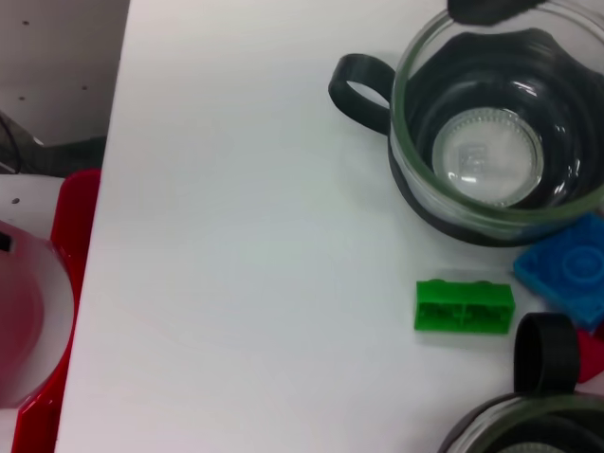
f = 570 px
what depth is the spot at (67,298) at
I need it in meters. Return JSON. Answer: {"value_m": 0.679}
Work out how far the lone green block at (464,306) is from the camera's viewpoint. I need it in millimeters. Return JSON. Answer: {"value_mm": 194}
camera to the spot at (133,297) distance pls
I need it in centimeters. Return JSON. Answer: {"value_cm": 22.2}
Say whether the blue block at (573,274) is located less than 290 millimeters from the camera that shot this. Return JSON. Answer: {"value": true}
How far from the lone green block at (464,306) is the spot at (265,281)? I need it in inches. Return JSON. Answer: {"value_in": 2.9}
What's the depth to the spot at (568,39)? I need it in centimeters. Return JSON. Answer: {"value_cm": 19.0}
